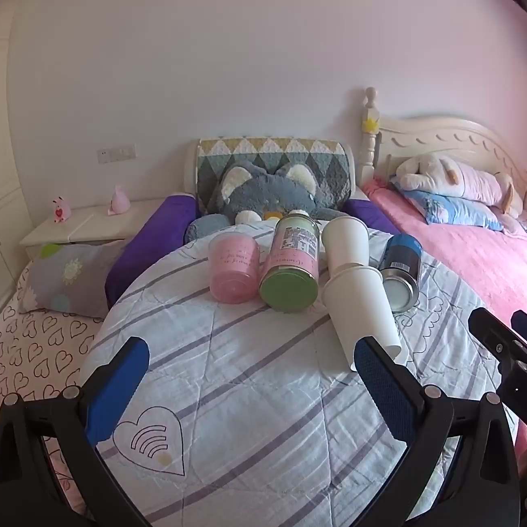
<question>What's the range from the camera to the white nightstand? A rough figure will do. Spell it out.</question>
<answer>One hundred six centimetres</answer>
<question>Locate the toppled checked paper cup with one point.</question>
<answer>Toppled checked paper cup not visible</answer>
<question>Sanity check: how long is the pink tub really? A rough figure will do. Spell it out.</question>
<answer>Nine centimetres</answer>
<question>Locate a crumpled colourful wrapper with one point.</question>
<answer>Crumpled colourful wrapper not visible</answer>
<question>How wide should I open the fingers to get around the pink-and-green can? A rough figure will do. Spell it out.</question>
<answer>Six centimetres</answer>
